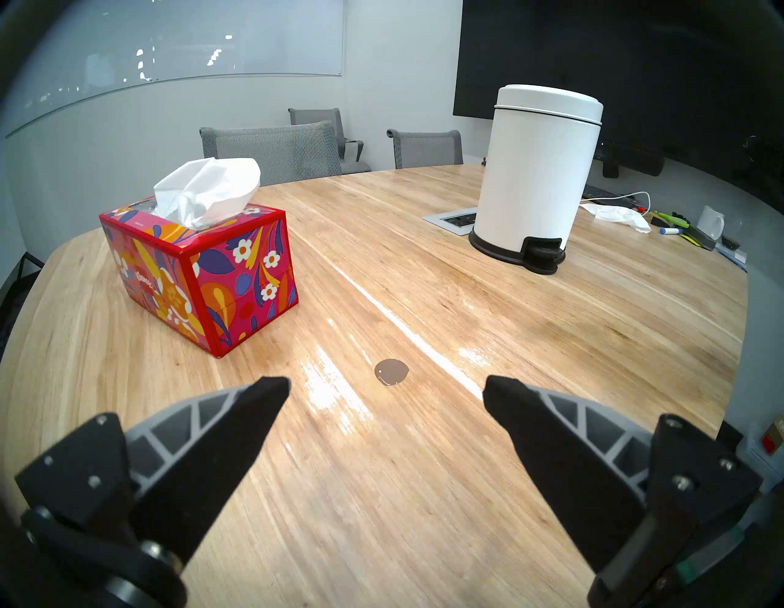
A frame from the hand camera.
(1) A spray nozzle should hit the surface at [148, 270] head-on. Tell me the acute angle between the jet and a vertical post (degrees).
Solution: 87
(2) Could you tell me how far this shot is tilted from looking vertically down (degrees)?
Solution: 55
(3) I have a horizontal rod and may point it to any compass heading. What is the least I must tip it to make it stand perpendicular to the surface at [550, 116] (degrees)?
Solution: 1
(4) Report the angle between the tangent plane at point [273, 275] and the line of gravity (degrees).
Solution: 1
